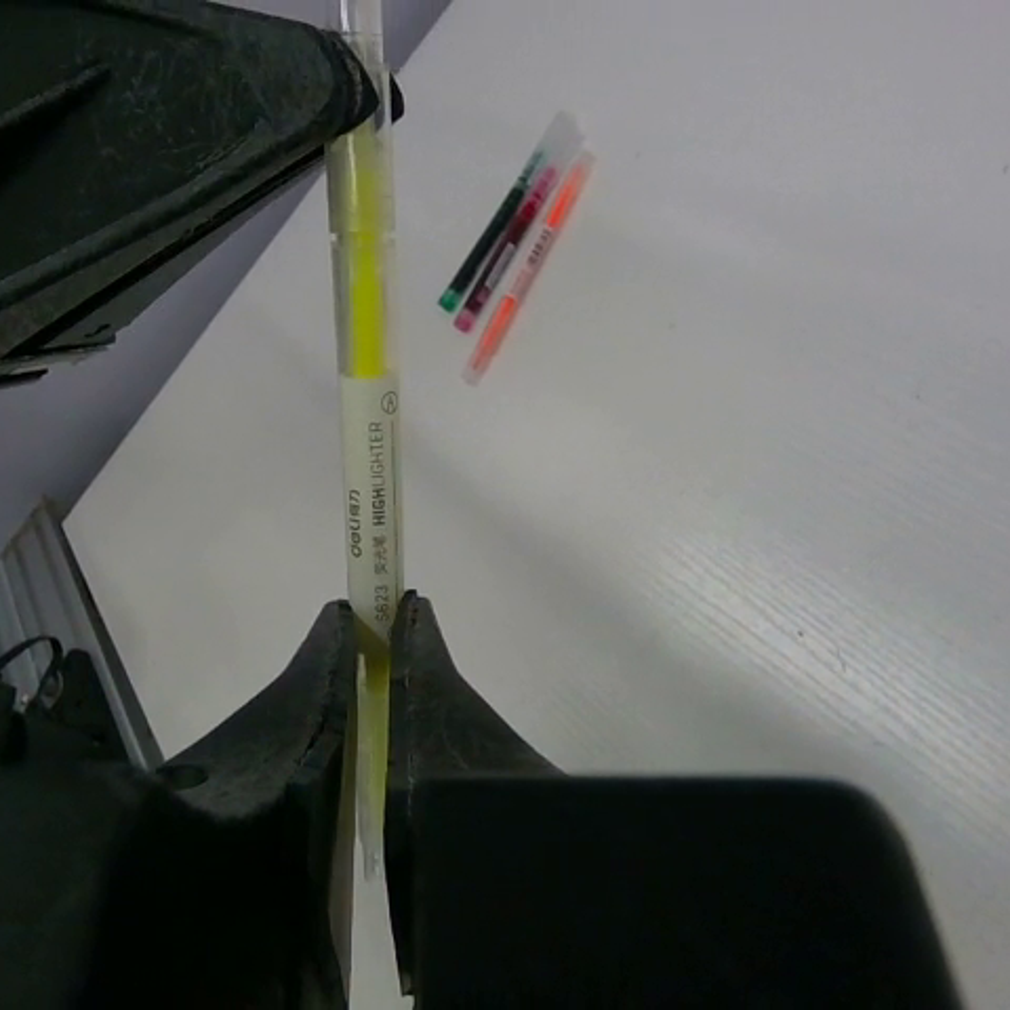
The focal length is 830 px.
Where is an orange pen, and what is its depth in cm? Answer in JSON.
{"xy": [579, 173], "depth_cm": 48.5}
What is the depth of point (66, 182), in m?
0.122
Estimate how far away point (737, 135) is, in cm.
42.4
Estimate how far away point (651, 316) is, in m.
0.414
